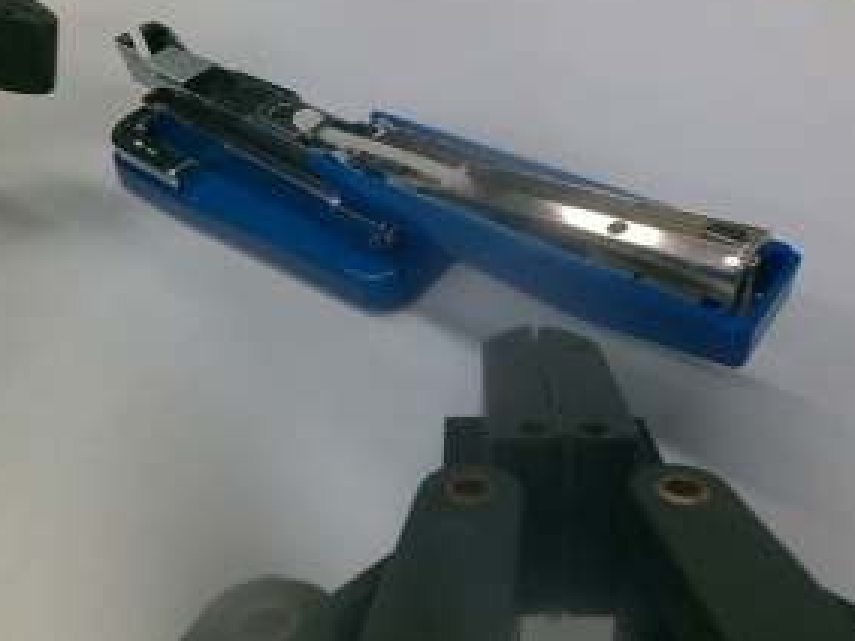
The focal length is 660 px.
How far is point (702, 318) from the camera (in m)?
0.116
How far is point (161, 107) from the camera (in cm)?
20.5
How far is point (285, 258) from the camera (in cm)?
18.1
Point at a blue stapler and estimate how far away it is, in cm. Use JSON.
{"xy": [376, 198], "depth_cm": 16.0}
